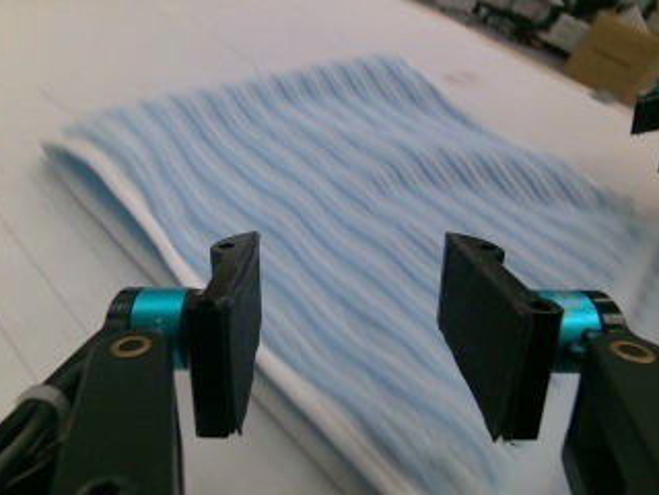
The distance from the camera to the cloth at <357, 163> comes out to 26.2 cm.
From the camera's viewpoint, the closer of pixel <11, 182> and pixel <196, 149> is pixel <11, 182>.
Between pixel <73, 223> and pixel <36, 370>, the greater distance from the camera belongs to pixel <73, 223>.
When pixel <206, 322> and pixel <373, 87> are compared by distance to the camera, the closer is pixel <206, 322>.
The direct distance between the cloth at <357, 163> and pixel <264, 248> works out to 9.3 cm.
